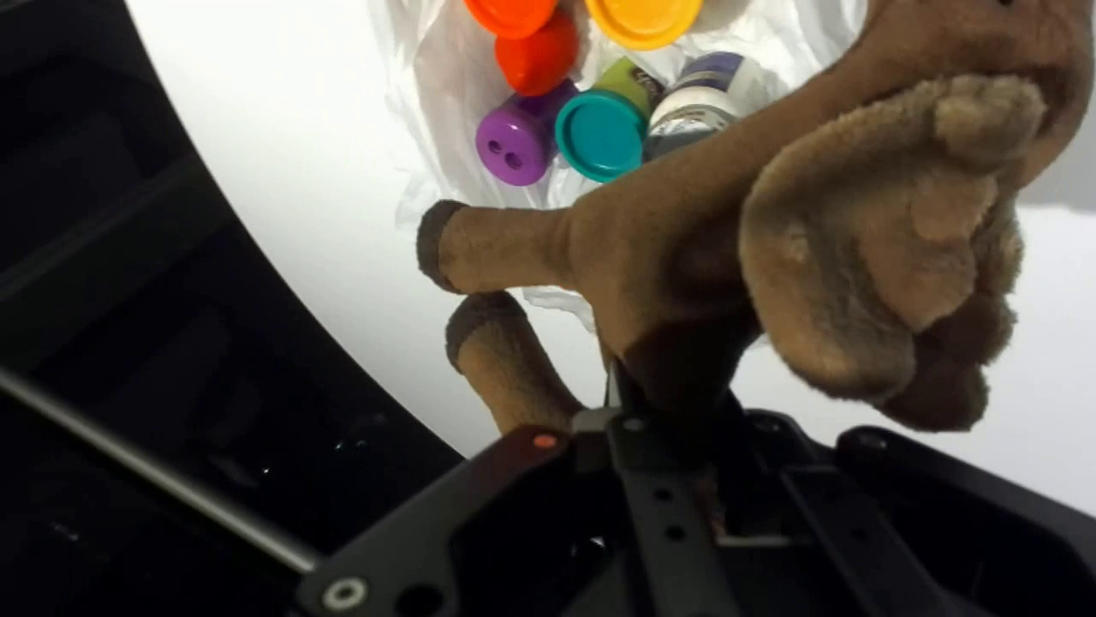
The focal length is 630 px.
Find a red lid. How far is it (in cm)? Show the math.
Pixel: (534, 58)
Endpoints: (504, 74), (577, 38)
Apparent span = sqrt((577 - 504)**2 + (74 - 38)**2) = 81 px
True span ~ 4.3 cm
Distance from the camera = focal length * true span / apparent span = 630 * 4.3 / 81 = 33.4 cm
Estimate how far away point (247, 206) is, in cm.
66.2
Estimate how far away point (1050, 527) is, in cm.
9.6
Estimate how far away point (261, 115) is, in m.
0.54
